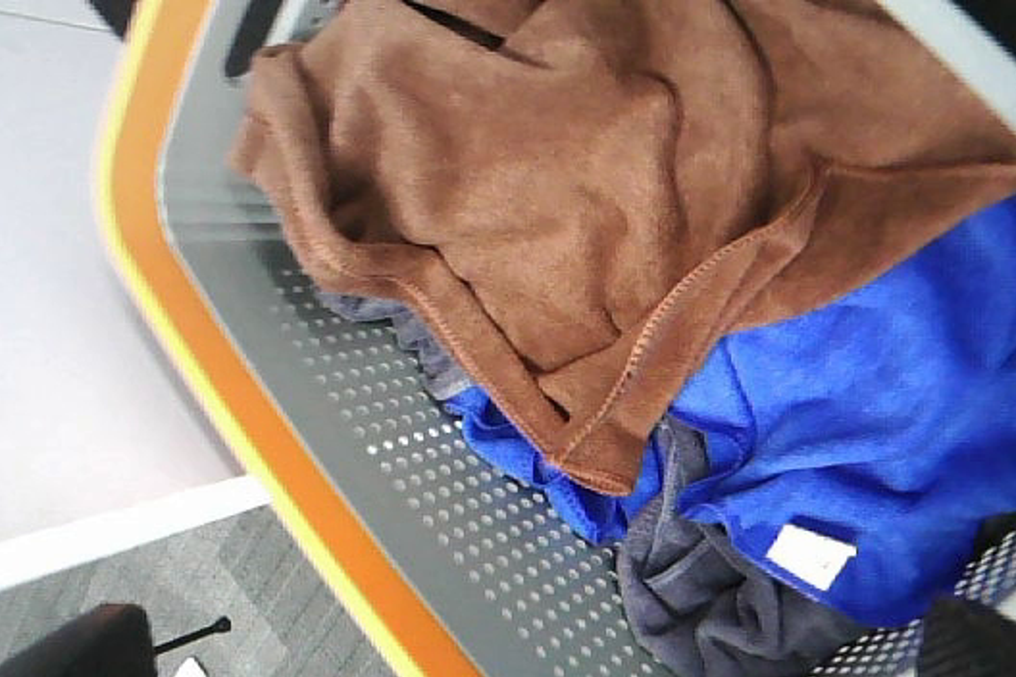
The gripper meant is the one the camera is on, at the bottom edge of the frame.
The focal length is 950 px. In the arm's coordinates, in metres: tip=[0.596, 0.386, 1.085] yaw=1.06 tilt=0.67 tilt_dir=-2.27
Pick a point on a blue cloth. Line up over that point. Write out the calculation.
Blue cloth: pixel (886, 404)
Spot straight below the gripper: (1009, 364)
Gap right in the picture ≈ -0.038 m
Gap up in the picture ≈ -0.019 m
Picture right, in the arm's axes = (cos(yaw), sin(yaw)) = (cos(1.06), sin(1.06)) = (0.489, 0.872)
Picture up, in the arm's axes = (-sin(yaw), cos(yaw)) = (-0.872, 0.489)
Move = gap right · picture right + gap up · picture up = -0.038 · (0.489, 0.872) + (-0.019) · (-0.872, 0.489) = (-0.002, -0.042) m
Target = tip + move = (0.596, 0.386) + (-0.002, -0.042) = (0.594, 0.344) m
Length of the move = √((-0.002)² + (-0.042)²) = 0.042 m
Lined up before the move (within 0.02 m)? 0.042 ≥ 0.02, so no
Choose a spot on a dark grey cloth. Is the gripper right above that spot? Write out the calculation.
Dark grey cloth: pixel (712, 599)
Spot straight below the gripper: (1009, 364)
Gap right in the picture ≈ -0.101 m
Gap up in the picture ≈ -0.118 m
Picture right, in the arm's axes = (cos(yaw), sin(yaw)) = (cos(1.06), sin(1.06)) = (0.489, 0.872)
Picture up, in the arm's axes = (-sin(yaw), cos(yaw)) = (-0.872, 0.489)
Move = gap right · picture right + gap up · picture up = -0.101 · (0.489, 0.872) + (-0.118) · (-0.872, 0.489) = (0.054, -0.146) m
Target = tip + move = (0.596, 0.386) + (0.054, -0.146) = (0.650, 0.240) m
Length of the move = √(0.054² + (-0.146)²) = 0.156 m
Lined up (within 0.02 m)? 0.156 ≥ 0.02, so no
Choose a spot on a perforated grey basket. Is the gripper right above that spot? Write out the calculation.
Perforated grey basket: pixel (445, 522)
Spot straight below the gripper: (1009, 364)
Gap right in the picture ≈ -0.201 m
Gap up in the picture ≈ -0.086 m
Picture right, in the arm's axes = (cos(yaw), sin(yaw)) = (cos(1.06), sin(1.06)) = (0.489, 0.872)
Picture up, in the arm's axes = (-sin(yaw), cos(yaw)) = (-0.872, 0.489)
Move = gap right · picture right + gap up · picture up = -0.201 · (0.489, 0.872) + (-0.086) · (-0.872, 0.489) = (-0.023, -0.217) m
Target = tip + move = (0.596, 0.386) + (-0.023, -0.217) = (0.573, 0.169) m
Length of the move = √((-0.023)² + (-0.217)²) = 0.218 m
Lined up (within 0.02 m)? 0.218 ≥ 0.02, so no
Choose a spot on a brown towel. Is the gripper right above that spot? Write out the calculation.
Brown towel: pixel (558, 174)
Spot straight below the gripper: (1009, 364)
Gap right in the picture ≈ -0.180 m
Gap up in the picture ≈ 0.063 m
Picture right, in the arm's axes = (cos(yaw), sin(yaw)) = (cos(1.06), sin(1.06)) = (0.489, 0.872)
Picture up, in the arm's axes = (-sin(yaw), cos(yaw)) = (-0.872, 0.489)
Move = gap right · picture right + gap up · picture up = -0.180 · (0.489, 0.872) + 0.063 · (-0.872, 0.489) = (-0.143, -0.126) m
Target = tip + move = (0.596, 0.386) + (-0.143, -0.126) = (0.453, 0.260) m
Length of the move = √((-0.143)² + (-0.126)²) = 0.191 m
Lined up (within 0.02 m)? 0.191 ≥ 0.02, so no
